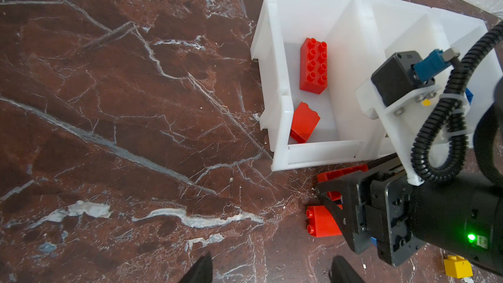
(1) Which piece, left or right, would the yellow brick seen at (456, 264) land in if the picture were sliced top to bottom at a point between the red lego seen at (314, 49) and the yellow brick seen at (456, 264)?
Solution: Right
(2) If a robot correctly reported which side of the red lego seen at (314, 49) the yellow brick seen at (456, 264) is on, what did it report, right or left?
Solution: Right
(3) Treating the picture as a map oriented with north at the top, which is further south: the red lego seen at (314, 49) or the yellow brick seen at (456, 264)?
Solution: The yellow brick
